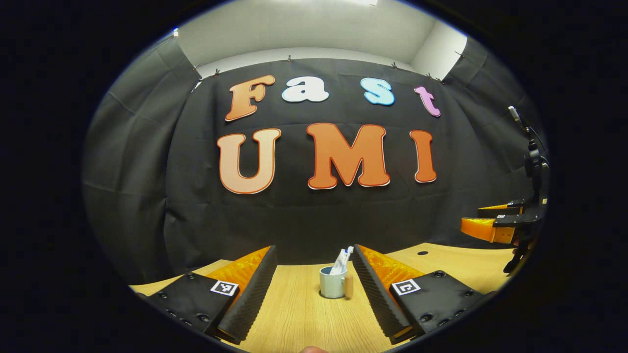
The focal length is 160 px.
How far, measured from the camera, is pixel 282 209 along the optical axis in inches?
25.00

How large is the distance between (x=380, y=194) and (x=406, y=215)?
0.196m

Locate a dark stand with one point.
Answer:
(534,164)

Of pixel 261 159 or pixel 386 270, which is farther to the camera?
pixel 261 159

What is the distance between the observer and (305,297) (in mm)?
365

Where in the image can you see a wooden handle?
(349, 287)

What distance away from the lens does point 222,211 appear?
624 millimetres

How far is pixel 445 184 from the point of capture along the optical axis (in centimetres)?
67.2

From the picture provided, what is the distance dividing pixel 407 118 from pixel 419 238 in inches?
29.29

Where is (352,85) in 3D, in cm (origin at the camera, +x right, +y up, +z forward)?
(20.6, 59.9, 70.5)

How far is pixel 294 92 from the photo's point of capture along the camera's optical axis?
702 mm

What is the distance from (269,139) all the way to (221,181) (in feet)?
1.011

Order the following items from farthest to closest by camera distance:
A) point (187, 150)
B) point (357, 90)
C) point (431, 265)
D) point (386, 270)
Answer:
point (357, 90)
point (187, 150)
point (431, 265)
point (386, 270)

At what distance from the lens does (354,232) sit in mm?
655

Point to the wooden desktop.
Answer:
[299, 314]

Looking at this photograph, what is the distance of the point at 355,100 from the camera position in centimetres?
69.7

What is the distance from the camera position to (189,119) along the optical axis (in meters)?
0.600

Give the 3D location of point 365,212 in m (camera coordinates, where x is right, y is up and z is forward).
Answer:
(0.224, -0.161, 0.659)

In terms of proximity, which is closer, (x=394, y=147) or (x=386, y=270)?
(x=386, y=270)

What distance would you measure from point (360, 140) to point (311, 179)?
0.982ft
